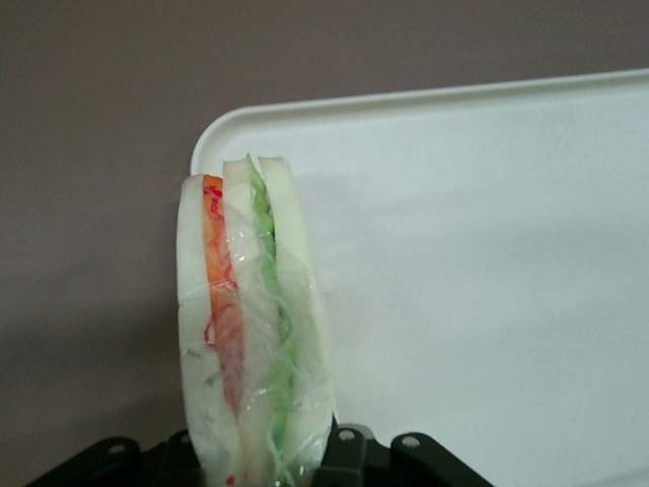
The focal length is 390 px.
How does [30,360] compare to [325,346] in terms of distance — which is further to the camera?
[30,360]

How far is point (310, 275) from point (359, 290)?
0.111 m

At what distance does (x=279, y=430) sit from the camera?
0.102m

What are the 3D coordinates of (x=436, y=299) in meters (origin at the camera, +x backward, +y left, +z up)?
(-0.231, -0.064, -0.030)

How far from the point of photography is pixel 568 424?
0.232 meters

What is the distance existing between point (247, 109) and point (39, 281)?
0.142 m

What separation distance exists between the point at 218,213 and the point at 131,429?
0.150 meters

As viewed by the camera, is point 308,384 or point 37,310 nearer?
point 308,384

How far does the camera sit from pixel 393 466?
0.349ft

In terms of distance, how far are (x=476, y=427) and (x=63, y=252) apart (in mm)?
247

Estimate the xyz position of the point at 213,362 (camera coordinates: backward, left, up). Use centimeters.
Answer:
(-10.5, 3.1, -3.1)

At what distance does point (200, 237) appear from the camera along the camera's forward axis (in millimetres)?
119

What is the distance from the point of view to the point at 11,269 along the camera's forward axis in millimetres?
200

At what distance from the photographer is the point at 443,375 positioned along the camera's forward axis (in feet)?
0.738

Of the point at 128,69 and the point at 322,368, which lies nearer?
the point at 322,368

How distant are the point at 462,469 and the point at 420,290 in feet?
0.449

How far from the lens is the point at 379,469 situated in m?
0.107

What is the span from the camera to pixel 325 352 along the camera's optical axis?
4.50 inches

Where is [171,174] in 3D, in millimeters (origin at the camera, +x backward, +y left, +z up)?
(-219, 87, 42)

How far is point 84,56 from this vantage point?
21.8 centimetres

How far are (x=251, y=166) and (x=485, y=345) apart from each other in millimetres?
175
